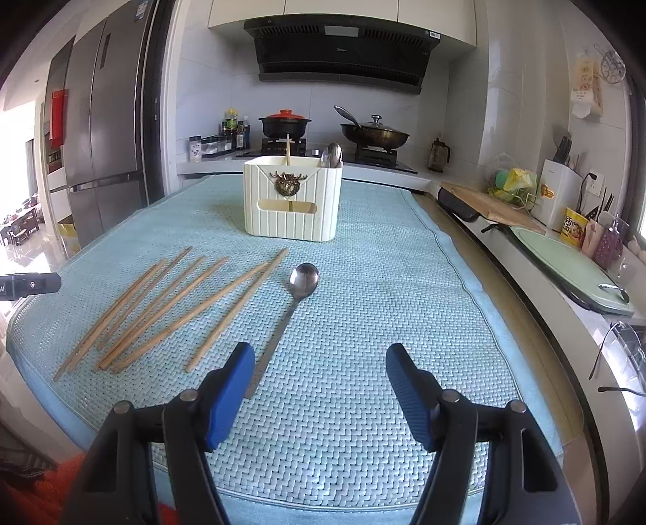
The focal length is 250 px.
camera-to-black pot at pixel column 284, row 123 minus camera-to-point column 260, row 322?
0.699 meters
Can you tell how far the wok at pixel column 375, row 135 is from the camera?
0.895 meters
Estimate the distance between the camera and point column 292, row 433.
0.155 meters
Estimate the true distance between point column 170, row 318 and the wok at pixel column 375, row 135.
1.007 meters
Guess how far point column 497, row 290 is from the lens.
0.334 meters
